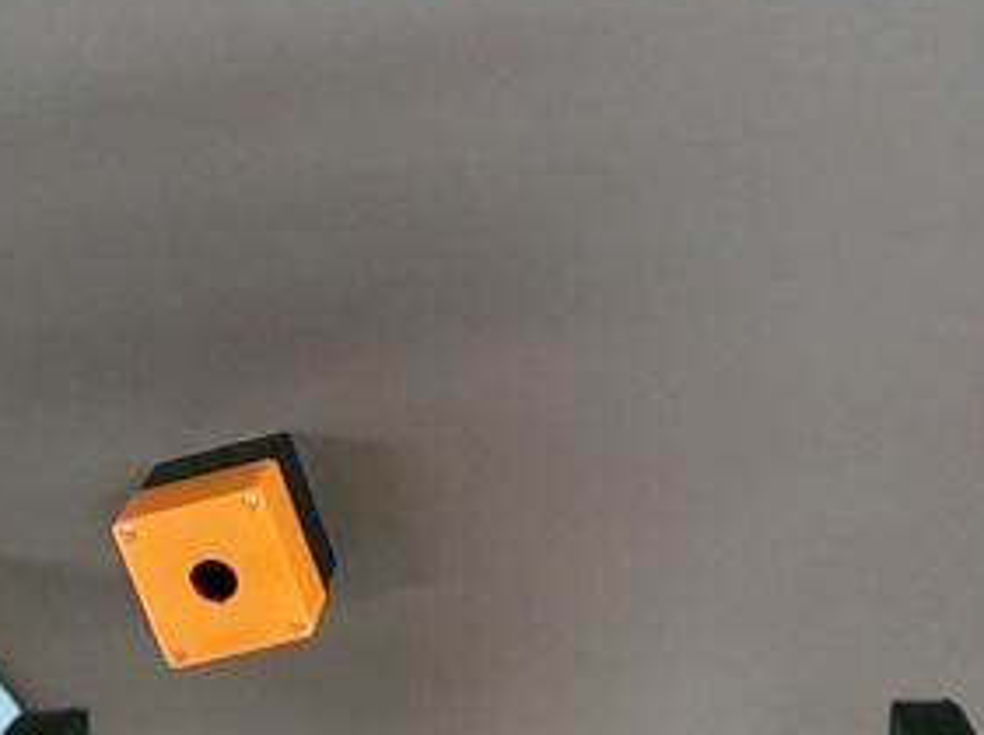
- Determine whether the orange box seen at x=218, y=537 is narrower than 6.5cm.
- no
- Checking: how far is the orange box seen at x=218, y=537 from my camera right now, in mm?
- 611mm
